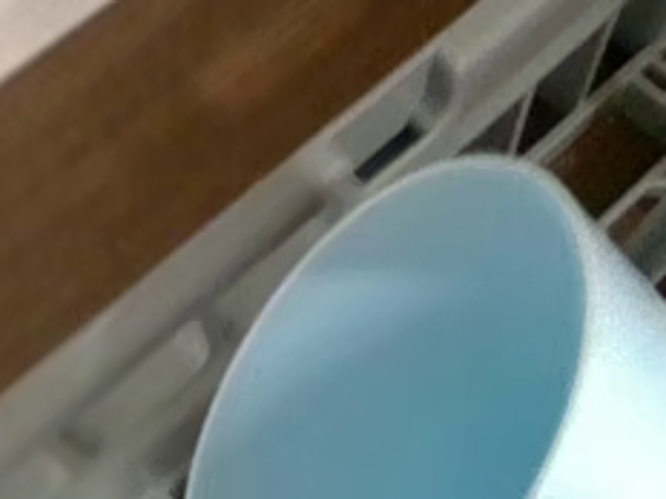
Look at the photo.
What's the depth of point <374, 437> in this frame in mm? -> 162 mm
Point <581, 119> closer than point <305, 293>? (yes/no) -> no
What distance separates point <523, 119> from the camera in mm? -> 253 mm
